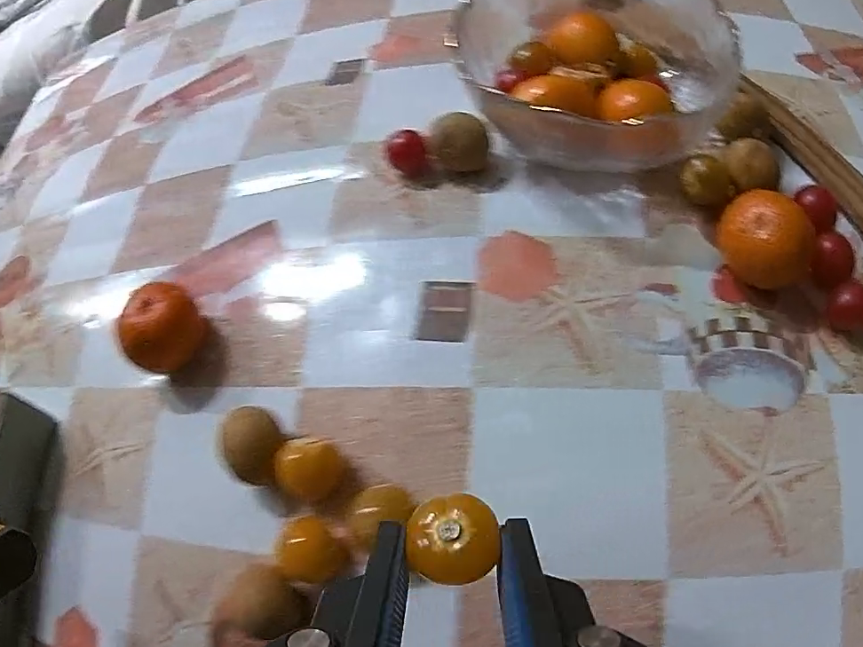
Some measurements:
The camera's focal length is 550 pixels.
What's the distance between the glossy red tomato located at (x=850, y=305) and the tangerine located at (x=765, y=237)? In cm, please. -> about 4.3 cm
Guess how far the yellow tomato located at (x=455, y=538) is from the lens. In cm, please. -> about 10.4 cm
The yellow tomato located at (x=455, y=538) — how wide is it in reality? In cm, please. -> about 1.9 cm
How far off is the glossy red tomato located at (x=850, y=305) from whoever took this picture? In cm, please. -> about 15.8 cm
